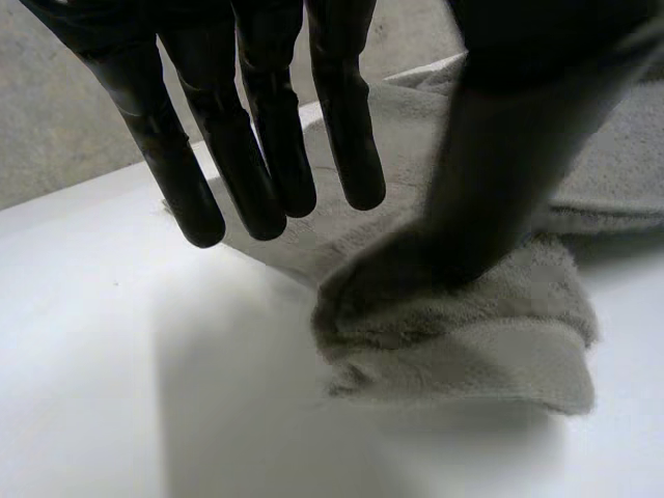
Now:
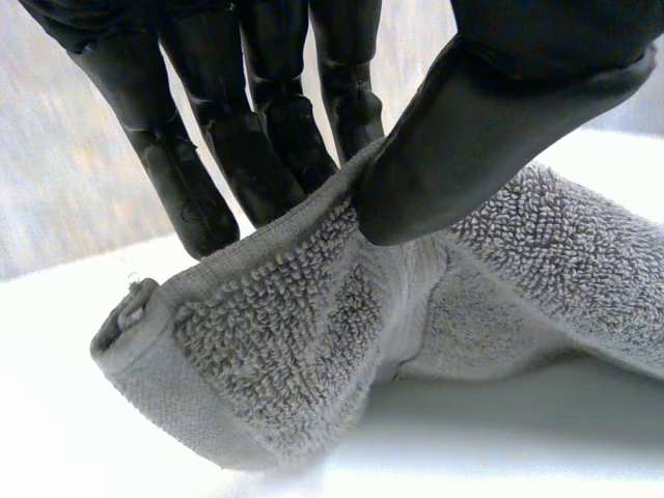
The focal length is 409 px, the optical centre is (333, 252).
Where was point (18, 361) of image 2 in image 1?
out of view
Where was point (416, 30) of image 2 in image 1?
out of view
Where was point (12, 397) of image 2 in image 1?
out of view
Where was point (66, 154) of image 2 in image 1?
out of view
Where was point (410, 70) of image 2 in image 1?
out of view
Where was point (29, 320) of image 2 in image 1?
out of view
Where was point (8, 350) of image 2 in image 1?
out of view
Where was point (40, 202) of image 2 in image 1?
out of view
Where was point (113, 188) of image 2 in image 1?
[42, 109]
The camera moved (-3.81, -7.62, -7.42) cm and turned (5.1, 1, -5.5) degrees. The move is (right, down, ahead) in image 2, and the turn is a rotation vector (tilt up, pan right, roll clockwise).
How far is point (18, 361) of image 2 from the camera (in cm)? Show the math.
Same point in image 1: out of view, so can't triangulate
Depth by eye ~ 40.8 cm
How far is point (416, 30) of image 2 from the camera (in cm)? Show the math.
Same point in image 1: out of view, so can't triangulate
Depth by eye ~ 70.2 cm
